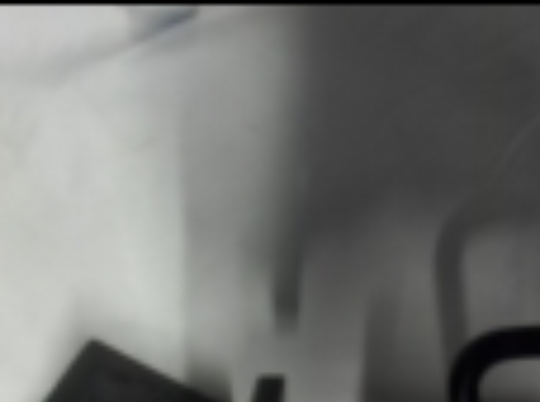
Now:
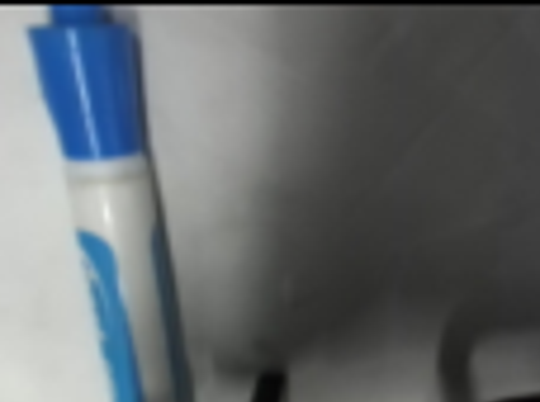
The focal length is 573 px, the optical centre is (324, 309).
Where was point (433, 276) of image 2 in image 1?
out of view
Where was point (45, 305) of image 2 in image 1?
out of view
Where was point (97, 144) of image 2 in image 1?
out of view
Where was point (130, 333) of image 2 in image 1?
out of view
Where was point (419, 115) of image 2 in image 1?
out of view
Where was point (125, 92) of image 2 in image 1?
out of view
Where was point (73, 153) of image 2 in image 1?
out of view
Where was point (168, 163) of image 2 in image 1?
out of view
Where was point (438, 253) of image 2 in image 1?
out of view
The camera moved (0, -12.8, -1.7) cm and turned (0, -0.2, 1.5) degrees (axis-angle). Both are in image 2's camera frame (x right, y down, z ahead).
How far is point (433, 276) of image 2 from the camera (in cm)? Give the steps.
In image 1: out of view, so can't triangulate
Depth by eye: about 14.0 cm
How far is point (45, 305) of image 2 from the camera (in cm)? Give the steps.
In image 1: out of view, so can't triangulate
Depth by eye: about 14.4 cm
